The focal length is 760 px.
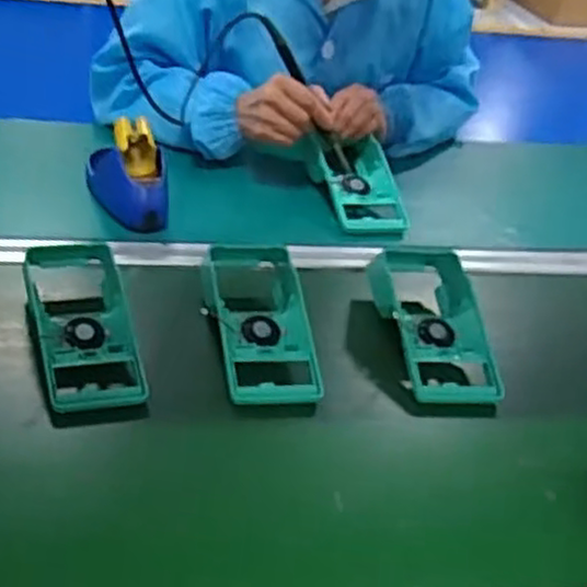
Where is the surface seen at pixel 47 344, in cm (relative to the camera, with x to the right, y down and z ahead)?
(-20.4, 4.1, 61.3)

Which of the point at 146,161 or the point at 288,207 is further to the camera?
the point at 288,207

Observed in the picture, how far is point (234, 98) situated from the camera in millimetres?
971

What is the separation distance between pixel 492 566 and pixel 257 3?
756 millimetres

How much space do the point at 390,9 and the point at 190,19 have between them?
261 millimetres

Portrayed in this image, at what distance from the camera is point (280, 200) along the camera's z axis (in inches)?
42.03

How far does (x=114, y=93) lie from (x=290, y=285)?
0.447 m

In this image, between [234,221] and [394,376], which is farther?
[234,221]

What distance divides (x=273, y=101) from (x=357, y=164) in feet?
0.520

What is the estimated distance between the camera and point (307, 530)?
22.16 inches

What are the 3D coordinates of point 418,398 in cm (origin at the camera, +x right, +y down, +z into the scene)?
(10.7, 9.3, 68.3)

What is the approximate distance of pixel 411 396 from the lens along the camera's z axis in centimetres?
68.1

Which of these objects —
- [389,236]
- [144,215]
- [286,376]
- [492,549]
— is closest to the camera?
[492,549]

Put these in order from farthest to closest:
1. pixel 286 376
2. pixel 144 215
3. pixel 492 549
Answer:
pixel 144 215
pixel 286 376
pixel 492 549

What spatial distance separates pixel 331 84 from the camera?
109.7 centimetres

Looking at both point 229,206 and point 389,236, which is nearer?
point 389,236

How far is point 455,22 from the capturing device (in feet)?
3.895

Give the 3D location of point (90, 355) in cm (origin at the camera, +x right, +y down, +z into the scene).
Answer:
(-17.0, 5.1, 62.4)

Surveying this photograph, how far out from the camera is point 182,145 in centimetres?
98.0

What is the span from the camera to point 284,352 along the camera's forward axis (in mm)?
679

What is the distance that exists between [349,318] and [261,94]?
32.6 centimetres

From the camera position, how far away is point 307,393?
650 mm

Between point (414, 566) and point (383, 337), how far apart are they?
245 millimetres
